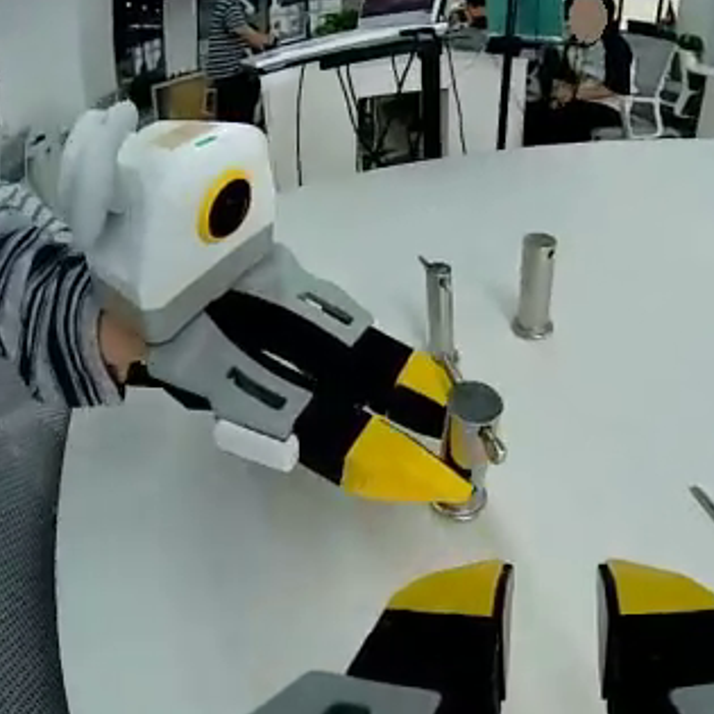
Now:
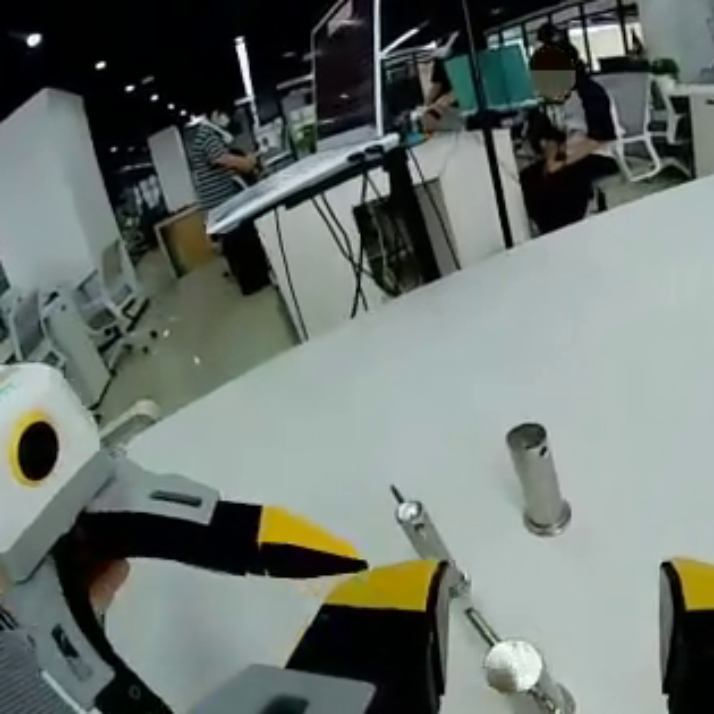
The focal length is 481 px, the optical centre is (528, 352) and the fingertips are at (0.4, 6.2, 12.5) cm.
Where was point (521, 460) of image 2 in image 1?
[530, 260]
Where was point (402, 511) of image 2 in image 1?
[430, 272]
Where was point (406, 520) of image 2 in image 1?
[434, 272]
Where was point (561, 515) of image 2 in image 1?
[543, 327]
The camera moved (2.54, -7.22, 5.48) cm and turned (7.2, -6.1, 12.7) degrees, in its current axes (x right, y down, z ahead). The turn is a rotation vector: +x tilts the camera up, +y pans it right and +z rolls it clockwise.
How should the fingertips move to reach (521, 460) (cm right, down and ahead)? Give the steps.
Same point in image 1: (530, 260)
Lens distortion: small
Without the rotation = (530, 260) rotated by (-7.2, 6.1, -12.7) degrees = (567, 317)
Parallax in y = 317 - 460 = -143 px
Pixels from centre = 317 - 352 = -35 px
Depth = (focal length * move down - pixels from centre * move ahead) / parallax = (481 * (-7.22) - (-35) * 5.48) / (-143) = (-3472.82 - (-191.8)) / (-143) = -3281.02 / (-143) = 22.9 cm
Right of the camera = (x - centre x) * depth / focal length = (521 - 528) * 22.9 / 481 = -0.3 cm
Down from the camera = (y - centre y) * depth / focal length = (460 - 352) * 22.9 / 481 = 5.1 cm
From the fingertips = (right, down, depth) - fingertips = (-0.3, 5.1, 22.9) - (0.4, 6.2, 12.5) = (-0.7, -1.1, 10.4) cm
Is that point where the fingertips would close? no
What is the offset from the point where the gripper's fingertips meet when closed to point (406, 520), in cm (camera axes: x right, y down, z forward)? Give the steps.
Same point in image 1: (434, 272)
Lens distortion: too large to triangulate
Depth: about 18.9 cm
Right of the camera: about -5.1 cm
Down from the camera: about 7.0 cm
From the fingertips = (right, down, depth) - fingertips = (-5.1, 7.0, 18.9) - (0.4, 6.2, 12.5) = (-5.5, 0.8, 6.4) cm
Is that point where the fingertips would close? no
